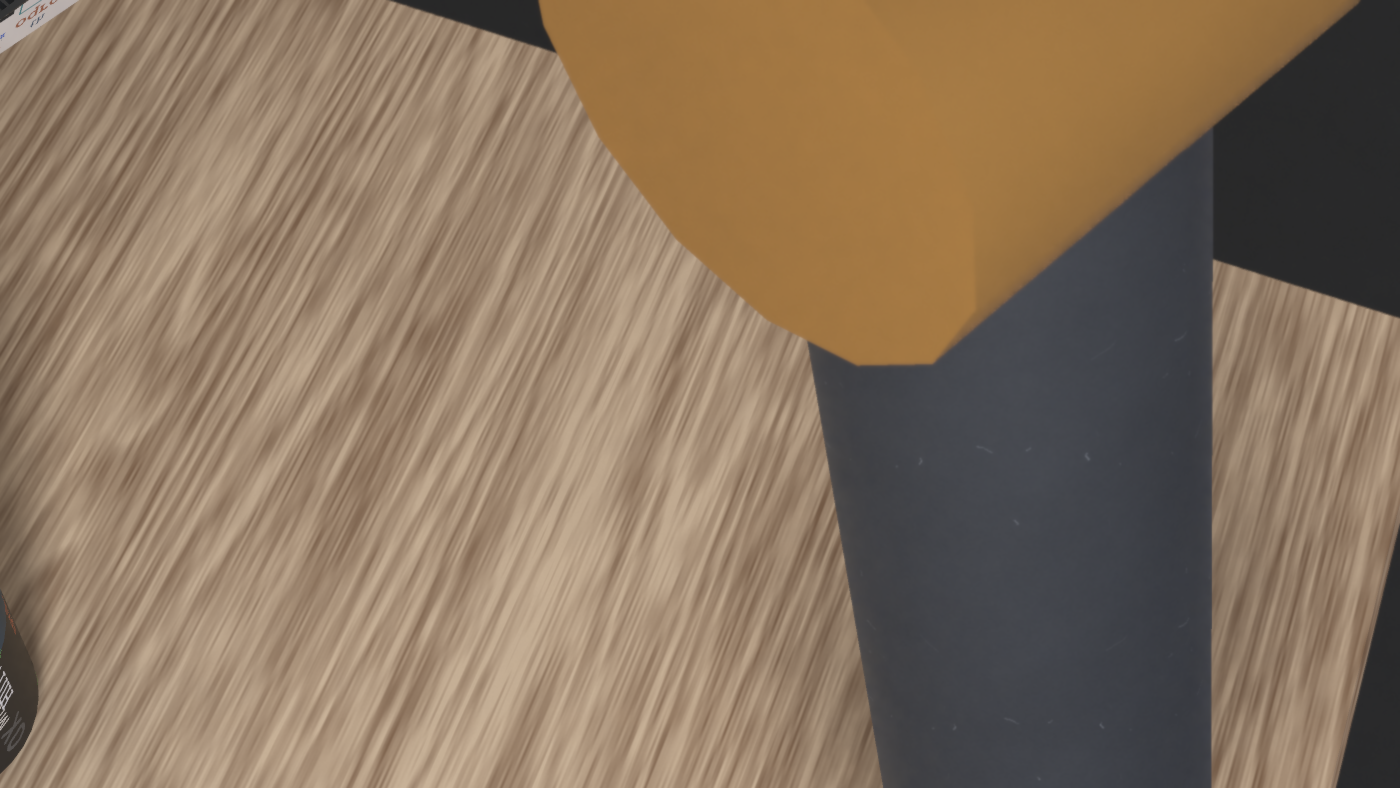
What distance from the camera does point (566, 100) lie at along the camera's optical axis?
93.6cm

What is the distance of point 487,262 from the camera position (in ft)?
2.945

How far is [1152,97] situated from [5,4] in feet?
1.710

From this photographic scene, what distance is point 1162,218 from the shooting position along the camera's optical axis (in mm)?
383

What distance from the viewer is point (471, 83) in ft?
3.078

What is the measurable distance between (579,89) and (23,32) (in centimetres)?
51.0

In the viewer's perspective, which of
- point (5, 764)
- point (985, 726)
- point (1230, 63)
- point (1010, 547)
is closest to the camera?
point (1230, 63)

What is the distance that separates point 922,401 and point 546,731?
1.397ft

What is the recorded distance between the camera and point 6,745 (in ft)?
2.548

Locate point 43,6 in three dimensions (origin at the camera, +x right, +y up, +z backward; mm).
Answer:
(-220, 130, -843)

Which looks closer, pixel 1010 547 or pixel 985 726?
pixel 1010 547

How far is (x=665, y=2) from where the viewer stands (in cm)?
35.1

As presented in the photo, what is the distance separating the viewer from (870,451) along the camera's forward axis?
42.3 centimetres

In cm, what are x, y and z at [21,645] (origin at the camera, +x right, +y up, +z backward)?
(-21.0, -7.8, -77.7)

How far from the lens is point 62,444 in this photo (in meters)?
0.852

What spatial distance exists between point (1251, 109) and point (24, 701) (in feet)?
5.044

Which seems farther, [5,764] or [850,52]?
[5,764]

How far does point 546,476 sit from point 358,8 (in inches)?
8.49

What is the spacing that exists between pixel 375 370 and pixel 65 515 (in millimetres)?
115

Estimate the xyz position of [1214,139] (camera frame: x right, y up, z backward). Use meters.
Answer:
(0.430, 0.213, -2.102)

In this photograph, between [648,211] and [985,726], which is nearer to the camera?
[985,726]

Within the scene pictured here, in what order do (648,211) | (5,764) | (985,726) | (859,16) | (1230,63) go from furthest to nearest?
1. (648,211)
2. (5,764)
3. (985,726)
4. (1230,63)
5. (859,16)

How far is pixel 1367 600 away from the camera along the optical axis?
84.3 centimetres
